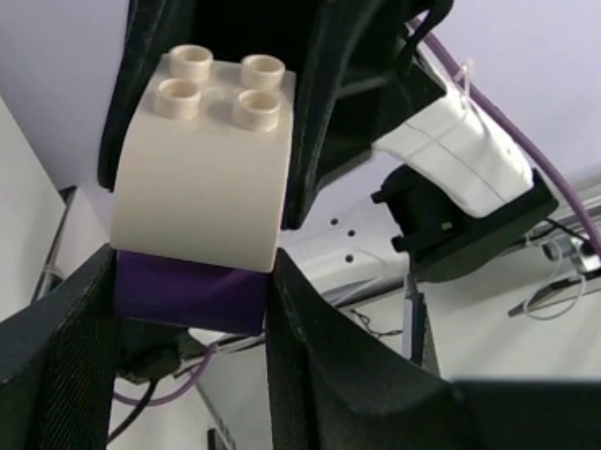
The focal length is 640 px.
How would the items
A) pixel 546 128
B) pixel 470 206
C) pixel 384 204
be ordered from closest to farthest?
pixel 470 206
pixel 384 204
pixel 546 128

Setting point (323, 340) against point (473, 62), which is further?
point (473, 62)

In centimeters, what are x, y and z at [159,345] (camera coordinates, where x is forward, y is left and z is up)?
(53.6, 12.0, -10.2)

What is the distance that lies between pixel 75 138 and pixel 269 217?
71.2 cm

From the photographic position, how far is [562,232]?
89.2cm

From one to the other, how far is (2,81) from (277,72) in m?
0.690

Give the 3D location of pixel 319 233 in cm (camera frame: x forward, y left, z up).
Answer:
(54.2, -1.5, -0.7)

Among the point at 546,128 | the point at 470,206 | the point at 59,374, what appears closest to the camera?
the point at 59,374

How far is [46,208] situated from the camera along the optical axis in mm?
702

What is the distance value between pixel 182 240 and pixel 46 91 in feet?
2.265

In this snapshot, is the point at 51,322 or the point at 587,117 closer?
the point at 51,322

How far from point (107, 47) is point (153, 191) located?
0.664m

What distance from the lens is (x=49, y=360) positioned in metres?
0.080

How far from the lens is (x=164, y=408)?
862 millimetres

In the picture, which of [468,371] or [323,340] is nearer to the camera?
[323,340]

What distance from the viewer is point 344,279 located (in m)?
0.546

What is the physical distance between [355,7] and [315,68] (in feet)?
0.069

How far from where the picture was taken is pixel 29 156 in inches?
27.70

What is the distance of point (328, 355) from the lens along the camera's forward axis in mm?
88

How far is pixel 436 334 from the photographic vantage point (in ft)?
3.756

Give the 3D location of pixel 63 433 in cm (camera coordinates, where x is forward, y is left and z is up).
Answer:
(8.5, 3.2, -2.9)

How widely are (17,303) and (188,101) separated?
0.513 meters

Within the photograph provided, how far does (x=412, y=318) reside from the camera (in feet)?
2.679
